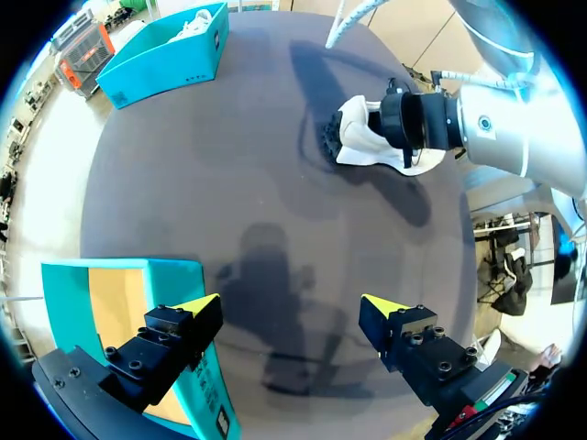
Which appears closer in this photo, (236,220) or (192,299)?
(192,299)

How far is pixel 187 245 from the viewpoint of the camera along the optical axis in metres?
0.27

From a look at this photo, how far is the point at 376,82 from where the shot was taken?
0.40 m

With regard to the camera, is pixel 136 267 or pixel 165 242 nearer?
pixel 136 267

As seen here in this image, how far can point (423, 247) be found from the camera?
0.32 metres

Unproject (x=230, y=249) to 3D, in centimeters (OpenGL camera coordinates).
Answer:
(-9.1, -3.8, -27.7)

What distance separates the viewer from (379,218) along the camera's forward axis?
31.8 cm

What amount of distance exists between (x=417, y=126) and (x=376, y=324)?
0.643 ft

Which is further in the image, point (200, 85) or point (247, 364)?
point (200, 85)

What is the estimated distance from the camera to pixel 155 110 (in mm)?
306

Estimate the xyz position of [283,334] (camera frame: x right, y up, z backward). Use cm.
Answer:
(-1.2, -16.8, -26.3)

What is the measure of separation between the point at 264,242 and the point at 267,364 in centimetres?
19.9

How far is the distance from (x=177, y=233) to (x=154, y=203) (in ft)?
0.25

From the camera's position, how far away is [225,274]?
10.59 inches

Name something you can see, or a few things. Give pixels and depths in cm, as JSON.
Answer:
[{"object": "shoe", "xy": [363, 137], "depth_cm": 25.5}]

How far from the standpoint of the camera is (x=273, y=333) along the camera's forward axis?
261 mm

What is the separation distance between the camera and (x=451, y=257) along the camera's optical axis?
0.33 metres

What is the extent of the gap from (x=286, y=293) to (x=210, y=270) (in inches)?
4.69
